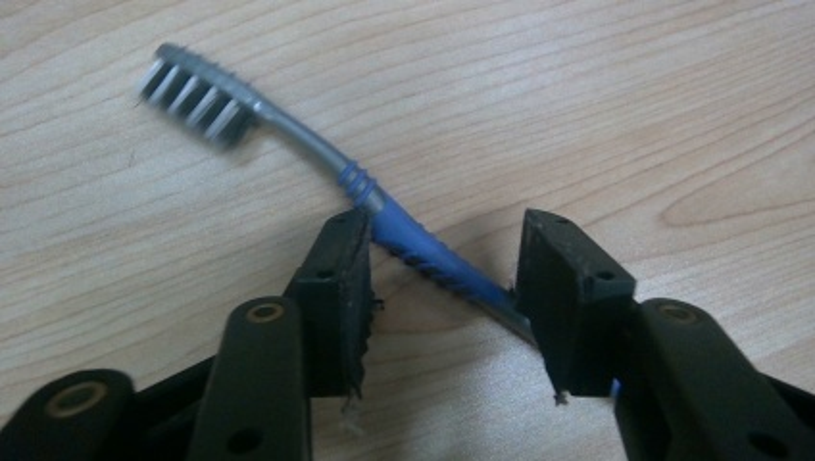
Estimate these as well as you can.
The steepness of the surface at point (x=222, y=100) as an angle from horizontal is 10 degrees.
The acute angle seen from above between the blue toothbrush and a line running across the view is 32 degrees.
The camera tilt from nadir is 10 degrees.
